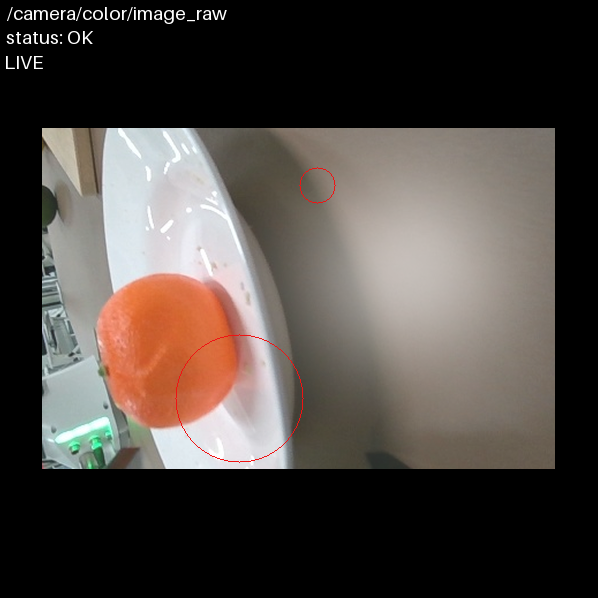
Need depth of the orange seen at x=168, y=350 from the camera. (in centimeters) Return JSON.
{"answer_cm": 18.2}
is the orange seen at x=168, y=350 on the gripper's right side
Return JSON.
{"answer": false}
